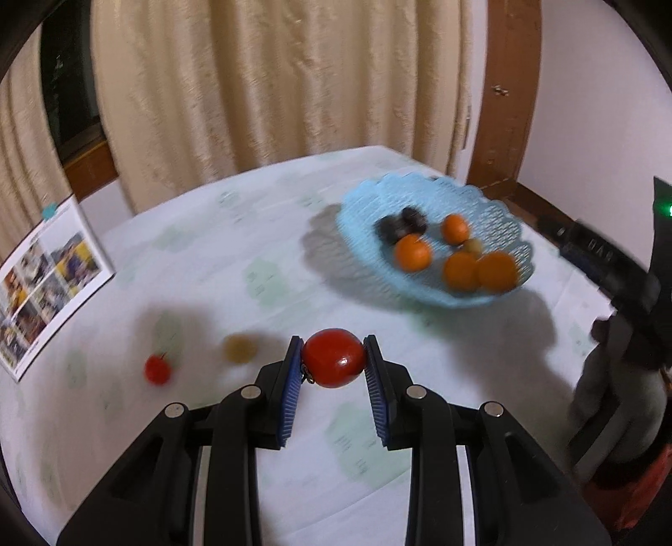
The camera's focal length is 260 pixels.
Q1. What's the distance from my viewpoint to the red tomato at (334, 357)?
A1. around 10.5 centimeters

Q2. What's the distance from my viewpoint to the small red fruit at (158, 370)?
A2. around 17.4 centimeters

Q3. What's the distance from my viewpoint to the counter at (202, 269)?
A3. around 28.2 centimeters

